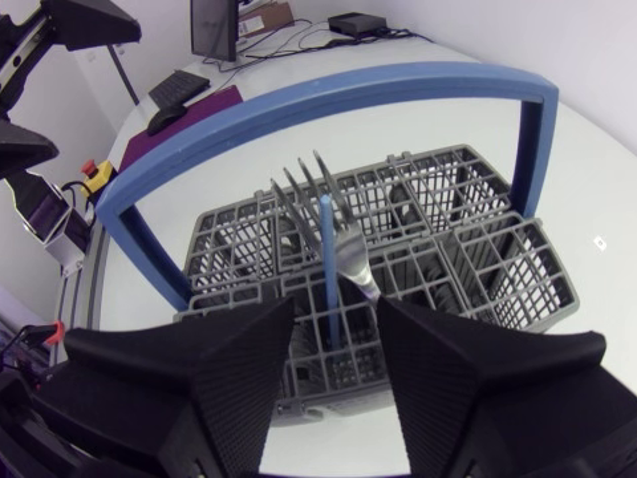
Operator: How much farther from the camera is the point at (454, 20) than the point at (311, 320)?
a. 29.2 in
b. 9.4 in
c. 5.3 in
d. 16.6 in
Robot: d
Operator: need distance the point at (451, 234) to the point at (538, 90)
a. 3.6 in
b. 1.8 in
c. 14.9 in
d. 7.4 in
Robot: a
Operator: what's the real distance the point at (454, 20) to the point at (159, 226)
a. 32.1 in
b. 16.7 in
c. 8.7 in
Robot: a
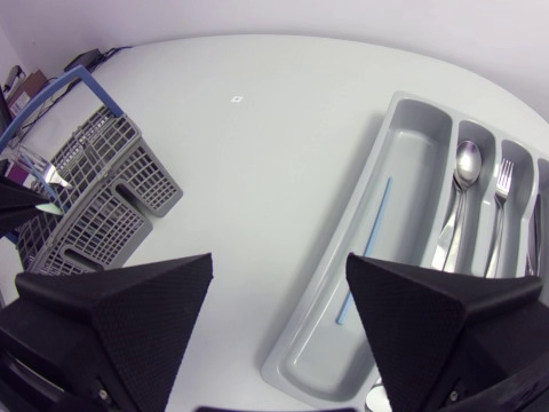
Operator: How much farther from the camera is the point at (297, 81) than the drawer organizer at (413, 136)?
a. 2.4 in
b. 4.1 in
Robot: b
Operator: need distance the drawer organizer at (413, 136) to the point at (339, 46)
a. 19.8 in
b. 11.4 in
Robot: b
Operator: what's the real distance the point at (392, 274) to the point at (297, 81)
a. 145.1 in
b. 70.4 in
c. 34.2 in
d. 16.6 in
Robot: d
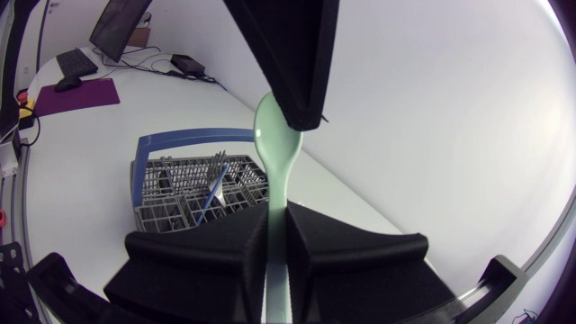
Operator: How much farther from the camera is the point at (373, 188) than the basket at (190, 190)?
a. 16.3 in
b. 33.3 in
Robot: a
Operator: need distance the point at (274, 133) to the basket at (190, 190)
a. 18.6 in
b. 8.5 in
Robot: b
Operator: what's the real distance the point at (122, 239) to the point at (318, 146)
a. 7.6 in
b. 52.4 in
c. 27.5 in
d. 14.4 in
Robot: c
